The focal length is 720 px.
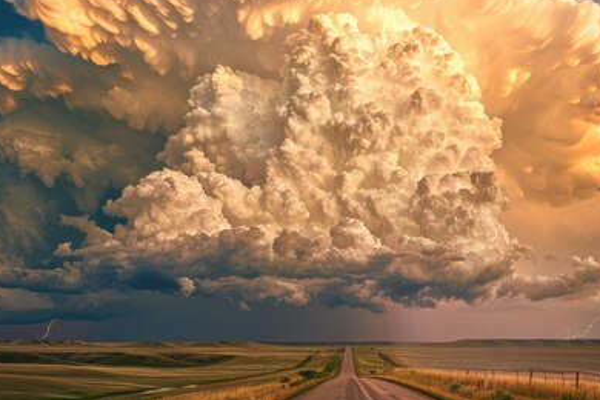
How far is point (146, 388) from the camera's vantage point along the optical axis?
7742cm

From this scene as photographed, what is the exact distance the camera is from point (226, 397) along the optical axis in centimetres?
3799

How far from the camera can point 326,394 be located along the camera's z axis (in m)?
44.4

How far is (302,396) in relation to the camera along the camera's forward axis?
4449 centimetres

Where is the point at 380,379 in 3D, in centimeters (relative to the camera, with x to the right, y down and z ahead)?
(823, 1830, 7180)

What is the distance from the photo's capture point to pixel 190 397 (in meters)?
41.2

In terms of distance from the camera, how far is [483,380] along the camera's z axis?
172 ft

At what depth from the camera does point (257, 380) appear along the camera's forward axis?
7698 centimetres

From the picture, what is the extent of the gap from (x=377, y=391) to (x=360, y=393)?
2143 mm

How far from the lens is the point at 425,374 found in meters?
74.4

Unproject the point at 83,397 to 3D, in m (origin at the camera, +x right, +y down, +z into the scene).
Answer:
(-20.05, 18.47, 67.29)

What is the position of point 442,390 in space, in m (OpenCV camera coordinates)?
(9.33, 12.50, 45.97)

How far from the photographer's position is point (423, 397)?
4034 cm
